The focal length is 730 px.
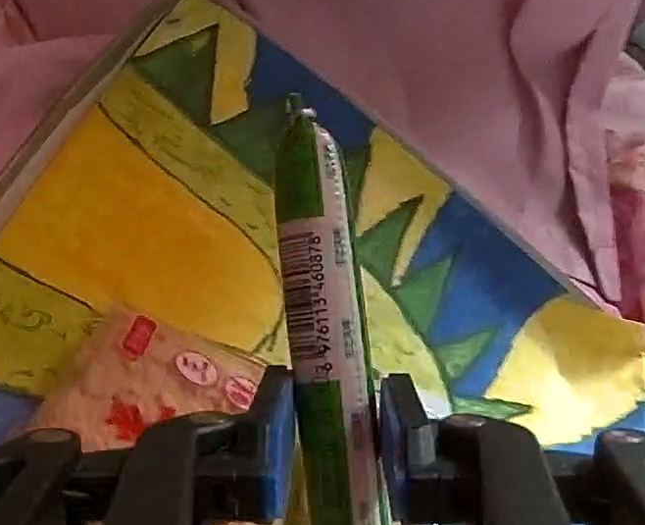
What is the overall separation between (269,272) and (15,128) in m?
0.122

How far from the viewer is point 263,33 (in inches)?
13.05

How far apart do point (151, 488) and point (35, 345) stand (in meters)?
0.164

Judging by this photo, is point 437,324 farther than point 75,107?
Yes

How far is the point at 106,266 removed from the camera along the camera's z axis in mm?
261

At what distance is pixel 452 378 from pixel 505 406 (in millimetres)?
40

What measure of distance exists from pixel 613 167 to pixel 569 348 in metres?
0.189

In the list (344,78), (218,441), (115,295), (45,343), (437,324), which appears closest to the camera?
(218,441)

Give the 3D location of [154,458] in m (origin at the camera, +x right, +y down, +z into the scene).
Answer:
(-0.022, 0.025, 0.090)

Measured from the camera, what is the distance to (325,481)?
0.129m

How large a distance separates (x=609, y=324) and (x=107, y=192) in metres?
0.295

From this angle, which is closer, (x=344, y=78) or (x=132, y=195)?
(x=132, y=195)

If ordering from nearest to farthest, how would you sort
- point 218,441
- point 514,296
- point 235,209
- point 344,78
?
point 218,441 → point 235,209 → point 514,296 → point 344,78

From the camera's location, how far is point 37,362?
0.227 m

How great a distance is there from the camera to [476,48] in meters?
0.492

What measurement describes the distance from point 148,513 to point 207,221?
0.229m

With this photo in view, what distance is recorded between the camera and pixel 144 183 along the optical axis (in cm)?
28.8

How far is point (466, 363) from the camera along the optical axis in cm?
36.3

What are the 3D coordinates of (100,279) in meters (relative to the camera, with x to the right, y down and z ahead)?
(-0.081, 0.007, 0.256)

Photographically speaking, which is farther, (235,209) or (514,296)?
(514,296)

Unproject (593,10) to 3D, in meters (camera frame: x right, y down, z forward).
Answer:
(0.190, -0.174, 0.462)

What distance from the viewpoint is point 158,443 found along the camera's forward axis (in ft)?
0.308

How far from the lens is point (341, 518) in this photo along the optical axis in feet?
0.423
